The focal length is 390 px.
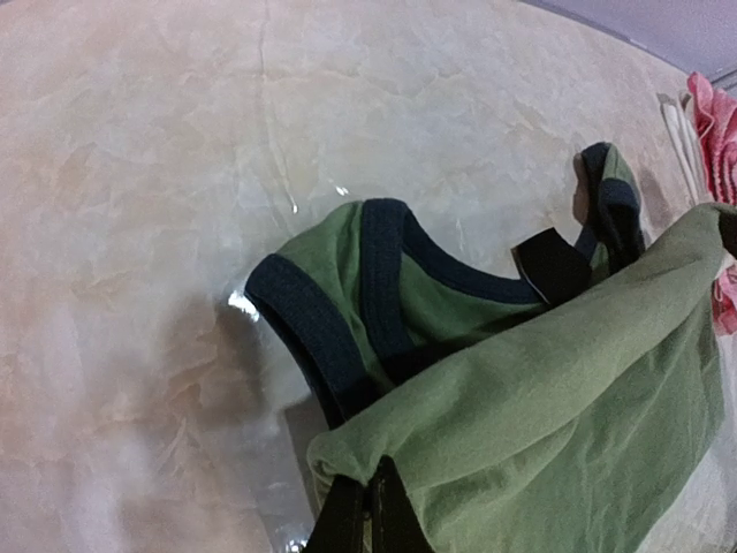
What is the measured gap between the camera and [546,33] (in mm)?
247

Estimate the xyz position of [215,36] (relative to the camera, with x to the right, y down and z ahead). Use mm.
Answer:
(-73, -115, 159)

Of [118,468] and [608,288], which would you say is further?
[608,288]

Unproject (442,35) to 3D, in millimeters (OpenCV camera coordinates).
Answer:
(47, -144, 207)

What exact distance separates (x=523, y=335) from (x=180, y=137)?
0.525 feet

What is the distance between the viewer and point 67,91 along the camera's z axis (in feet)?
0.43

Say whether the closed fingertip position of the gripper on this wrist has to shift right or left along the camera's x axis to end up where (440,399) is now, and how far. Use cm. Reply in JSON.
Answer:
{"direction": "right", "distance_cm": 2.2}

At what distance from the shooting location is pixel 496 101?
0.21 m

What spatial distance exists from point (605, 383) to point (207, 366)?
0.544 ft

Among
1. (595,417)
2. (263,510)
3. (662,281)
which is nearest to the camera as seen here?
(263,510)

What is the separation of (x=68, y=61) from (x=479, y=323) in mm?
235

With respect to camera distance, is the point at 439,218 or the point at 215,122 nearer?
the point at 215,122

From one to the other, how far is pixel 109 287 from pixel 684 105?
475mm

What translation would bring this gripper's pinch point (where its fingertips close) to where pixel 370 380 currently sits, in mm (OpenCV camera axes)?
(1, -13, 44)

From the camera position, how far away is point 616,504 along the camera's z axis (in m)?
0.19

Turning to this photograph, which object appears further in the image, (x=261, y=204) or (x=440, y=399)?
(x=261, y=204)

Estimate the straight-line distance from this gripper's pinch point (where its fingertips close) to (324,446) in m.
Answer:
0.01

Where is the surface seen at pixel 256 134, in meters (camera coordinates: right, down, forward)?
(-0.048, -0.059, 0.160)

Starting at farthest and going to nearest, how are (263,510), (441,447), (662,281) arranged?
(662,281), (263,510), (441,447)

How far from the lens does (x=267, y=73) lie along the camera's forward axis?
165 mm

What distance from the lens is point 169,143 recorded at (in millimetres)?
146

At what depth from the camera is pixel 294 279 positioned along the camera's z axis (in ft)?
0.45

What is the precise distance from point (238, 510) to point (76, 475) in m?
0.07

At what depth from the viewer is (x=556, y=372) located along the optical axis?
128mm

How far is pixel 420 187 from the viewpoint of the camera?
18.3 cm

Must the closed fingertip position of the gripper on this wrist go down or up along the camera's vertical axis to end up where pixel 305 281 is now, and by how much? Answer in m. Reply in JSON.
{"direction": "up", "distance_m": 0.049}

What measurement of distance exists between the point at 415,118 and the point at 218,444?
17.5 centimetres
